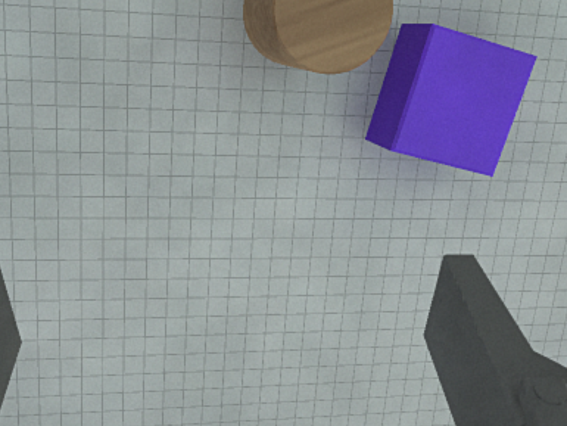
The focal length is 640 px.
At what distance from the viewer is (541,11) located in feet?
0.948

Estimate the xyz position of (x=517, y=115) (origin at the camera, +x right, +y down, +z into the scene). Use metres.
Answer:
(0.106, -0.044, 0.301)

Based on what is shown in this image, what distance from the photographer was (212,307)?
0.945 ft

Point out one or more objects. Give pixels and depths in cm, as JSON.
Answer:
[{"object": "block", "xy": [449, 98], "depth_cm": 25.7}, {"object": "cylinder", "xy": [320, 8], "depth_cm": 21.3}]

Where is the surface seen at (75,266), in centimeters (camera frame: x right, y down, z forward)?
(-8.9, 2.3, 26.6)

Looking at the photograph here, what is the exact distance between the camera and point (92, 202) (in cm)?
26.0

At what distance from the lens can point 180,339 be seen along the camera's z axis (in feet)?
0.946

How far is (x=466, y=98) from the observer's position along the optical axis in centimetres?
25.9

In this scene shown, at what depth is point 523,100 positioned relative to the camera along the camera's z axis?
0.299 metres

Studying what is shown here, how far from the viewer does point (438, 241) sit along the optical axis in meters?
0.309

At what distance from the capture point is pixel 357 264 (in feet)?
0.987
